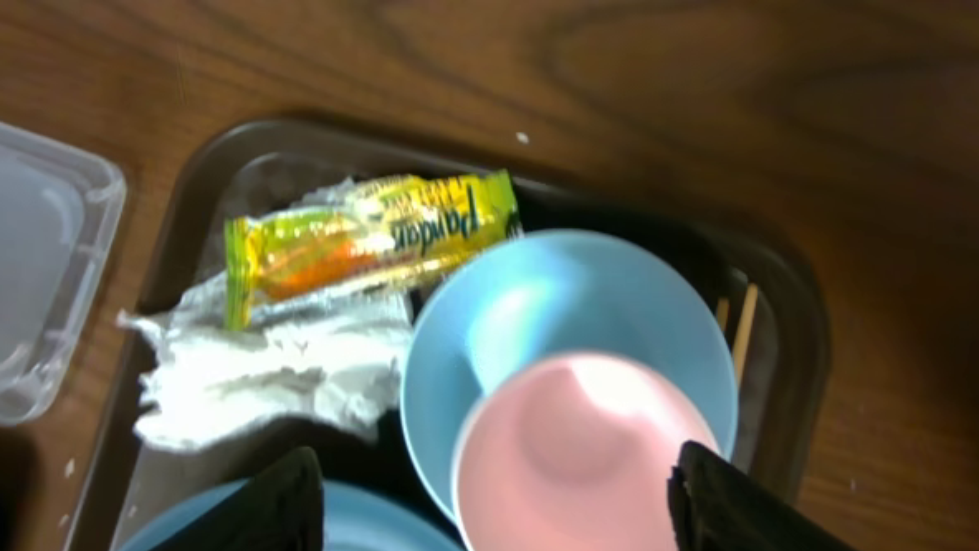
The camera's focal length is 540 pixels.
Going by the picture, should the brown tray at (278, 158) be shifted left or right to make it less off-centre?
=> right
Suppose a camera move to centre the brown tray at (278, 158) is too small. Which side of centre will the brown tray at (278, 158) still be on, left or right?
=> left
